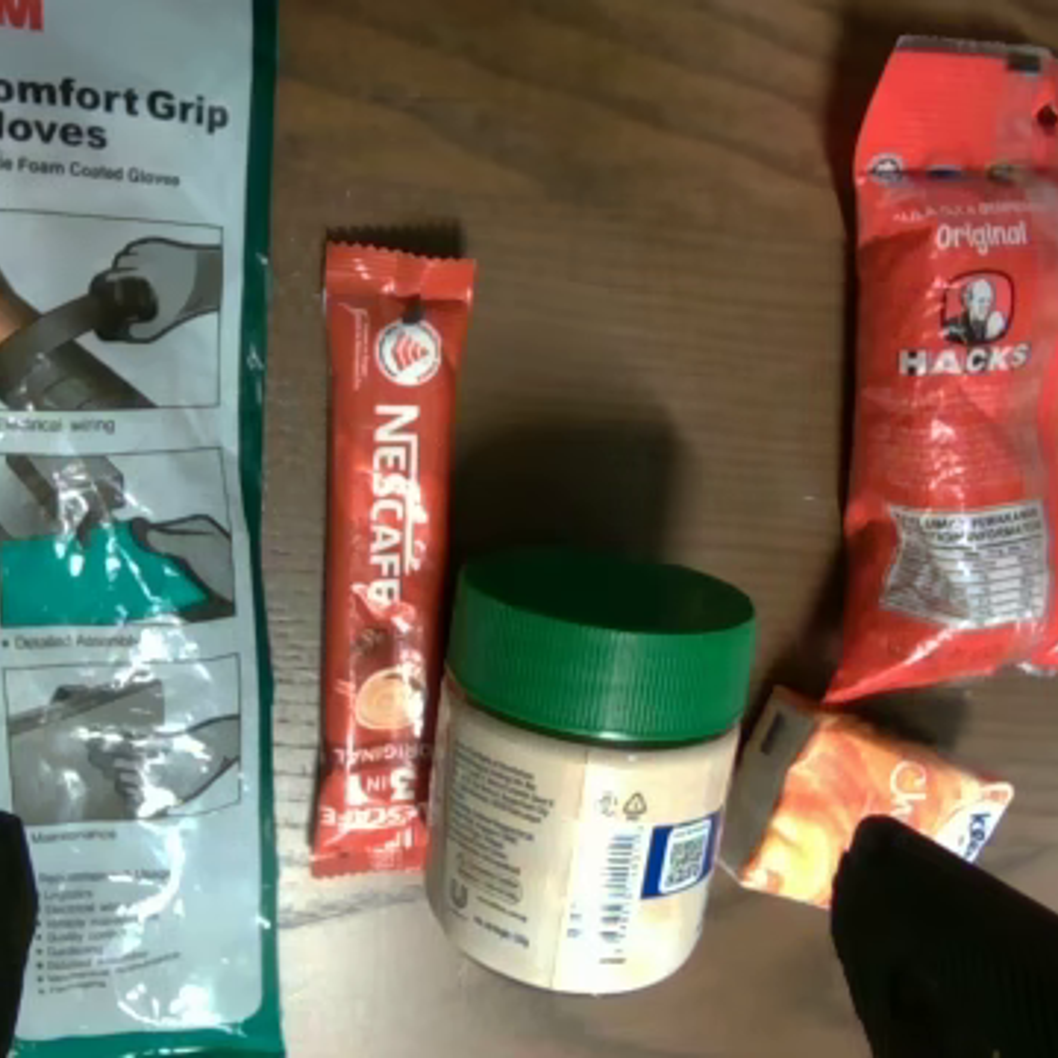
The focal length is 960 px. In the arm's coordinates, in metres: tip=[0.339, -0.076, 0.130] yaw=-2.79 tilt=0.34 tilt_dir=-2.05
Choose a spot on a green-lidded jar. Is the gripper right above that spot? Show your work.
Green-lidded jar: pixel (601, 656)
Spot straight below the gripper: (275, 540)
Gap right in the picture ≈ 0.056 m
Gap up in the picture ≈ -0.011 m
Picture right, in the arm's axes = (cos(yaw), sin(yaw)) = (cos(-2.79), sin(-2.79)) = (-0.939, -0.344)
Picture up, in the arm's axes = (-sin(yaw), cos(yaw)) = (0.344, -0.939)
Move = gap right × picture right + gap up × picture up = 0.056 × (-0.939, -0.344) + (-0.011) × (0.344, -0.939) = (-0.056, -0.009) m
Goal = tip + move = (0.339, -0.076) + (-0.056, -0.009) = (0.283, -0.085) m
Distance to move = √((-0.056)² + (-0.009)²) = 0.057 m
Lined up (within 0.02 m)? 0.057 ≥ 0.02, so no
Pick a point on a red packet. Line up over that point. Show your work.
Red packet: pixel (398, 295)
Spot straight below the gripper: (275, 540)
Gap right in the picture ≈ 0.027 m
Gap up in the picture ≈ 0.056 m
Picture right, in the arm's axes = (cos(yaw), sin(yaw)) = (cos(-2.79), sin(-2.79)) = (-0.939, -0.344)
Picture up, in the arm's axes = (-sin(yaw), cos(yaw)) = (0.344, -0.939)
Move = gap right × picture right + gap up × picture up = 0.027 × (-0.939, -0.344) + 0.056 × (0.344, -0.939) = (-0.006, -0.062) m
Goal = tip + move = (0.339, -0.076) + (-0.006, -0.062) = (0.333, -0.138) m
Distance to move = √((-0.006)² + (-0.062)²) = 0.062 m
Lined up before the move (within 0.02 m)? 0.062 ≥ 0.02, so no
